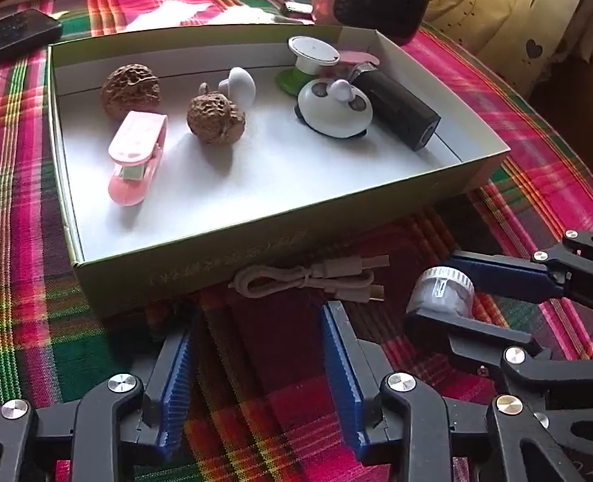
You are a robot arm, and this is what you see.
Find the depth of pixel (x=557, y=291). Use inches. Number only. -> 5.1
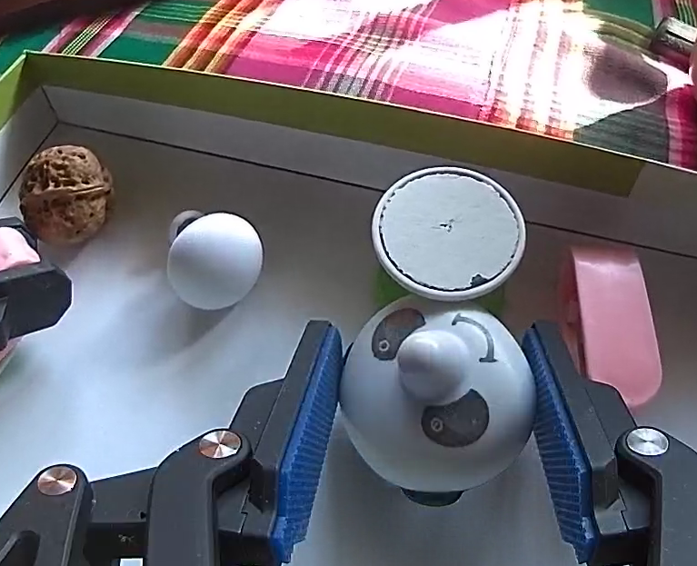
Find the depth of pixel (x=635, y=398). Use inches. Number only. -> 4.1
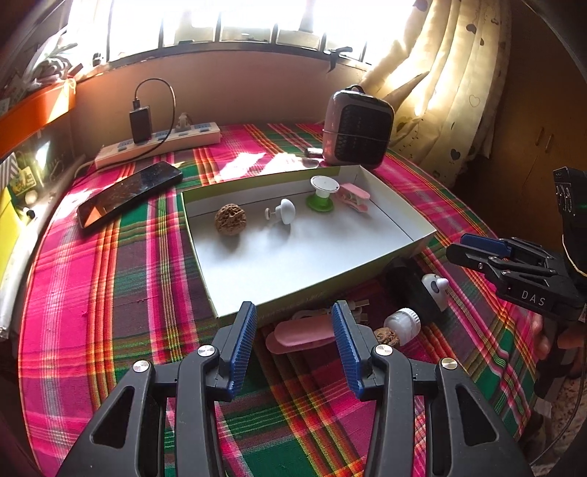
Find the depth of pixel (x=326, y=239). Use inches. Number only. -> 9.2
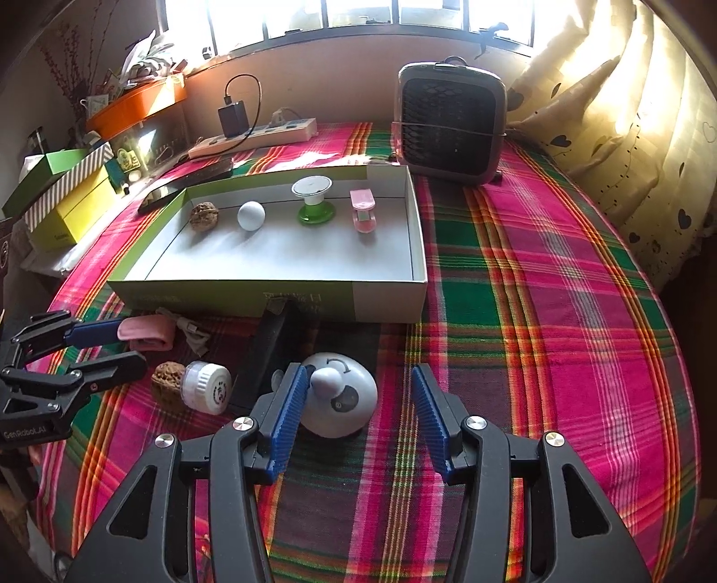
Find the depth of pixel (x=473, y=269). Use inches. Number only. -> 7.3
